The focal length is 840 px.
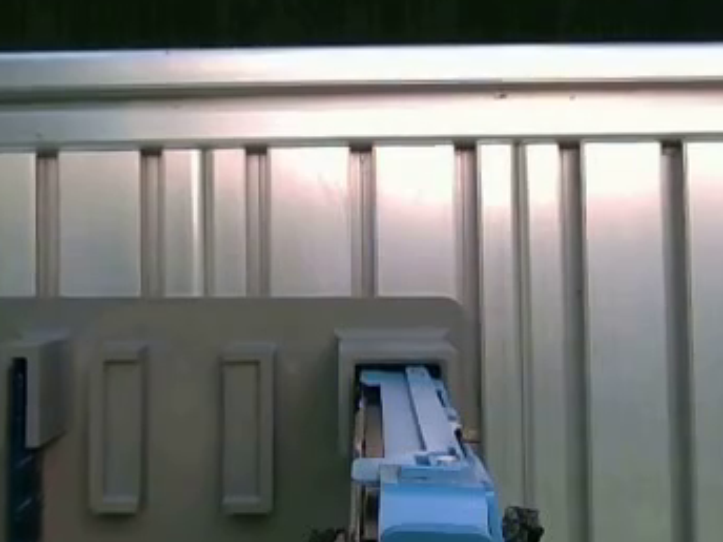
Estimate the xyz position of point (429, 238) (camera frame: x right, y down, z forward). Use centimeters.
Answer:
(2.6, -1.3, 31.7)

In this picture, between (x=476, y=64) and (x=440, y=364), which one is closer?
(x=440, y=364)

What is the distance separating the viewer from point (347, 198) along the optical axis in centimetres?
31.6

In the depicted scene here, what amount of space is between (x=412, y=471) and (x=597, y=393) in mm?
177

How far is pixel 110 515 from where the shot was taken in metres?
0.307

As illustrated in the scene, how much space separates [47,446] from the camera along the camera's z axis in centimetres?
30.6

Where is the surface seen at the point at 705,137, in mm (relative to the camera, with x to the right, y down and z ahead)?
(133, -52, 318)

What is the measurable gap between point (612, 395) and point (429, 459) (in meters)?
0.160

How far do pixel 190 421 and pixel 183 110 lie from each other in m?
0.115

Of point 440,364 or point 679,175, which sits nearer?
point 440,364

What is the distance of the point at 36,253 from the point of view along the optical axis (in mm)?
313

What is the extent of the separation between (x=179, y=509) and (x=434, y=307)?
0.118 m

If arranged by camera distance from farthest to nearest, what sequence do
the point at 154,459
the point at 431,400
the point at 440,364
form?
the point at 154,459 → the point at 440,364 → the point at 431,400

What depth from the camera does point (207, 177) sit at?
0.315 meters

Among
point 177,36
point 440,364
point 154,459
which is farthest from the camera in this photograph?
point 177,36

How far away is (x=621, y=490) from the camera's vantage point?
1.053ft

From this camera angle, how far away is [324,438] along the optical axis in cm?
30.7

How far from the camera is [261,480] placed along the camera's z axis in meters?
0.302

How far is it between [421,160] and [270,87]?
0.064 m

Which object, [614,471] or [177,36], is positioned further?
[177,36]

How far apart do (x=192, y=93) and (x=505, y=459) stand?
0.597 feet

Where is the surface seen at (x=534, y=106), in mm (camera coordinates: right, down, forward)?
(67, -63, 316)

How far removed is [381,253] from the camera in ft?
1.036
